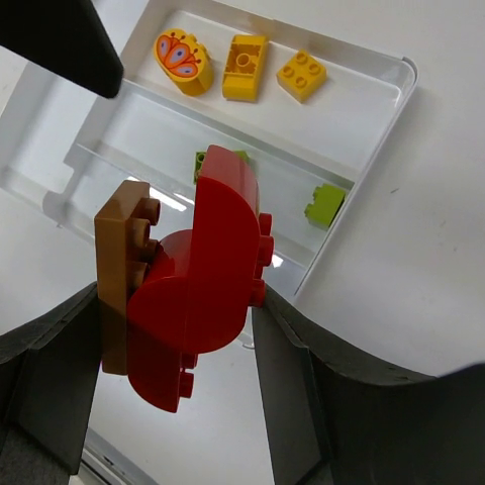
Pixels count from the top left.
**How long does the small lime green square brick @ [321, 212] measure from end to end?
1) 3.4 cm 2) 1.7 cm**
1

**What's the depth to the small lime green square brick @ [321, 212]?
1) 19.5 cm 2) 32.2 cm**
2

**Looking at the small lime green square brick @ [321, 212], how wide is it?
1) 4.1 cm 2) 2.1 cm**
2

